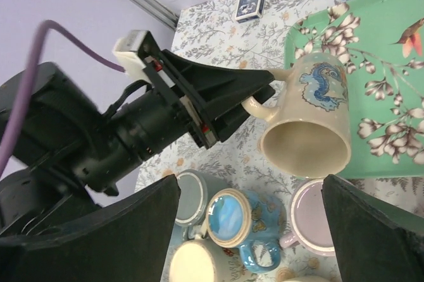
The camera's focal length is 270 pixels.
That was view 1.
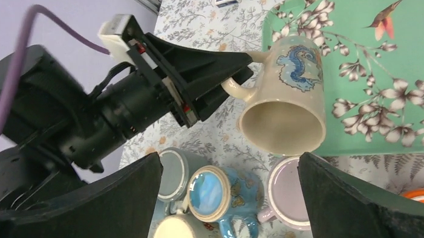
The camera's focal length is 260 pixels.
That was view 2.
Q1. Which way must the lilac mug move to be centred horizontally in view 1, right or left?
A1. left

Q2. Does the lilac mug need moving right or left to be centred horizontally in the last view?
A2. left

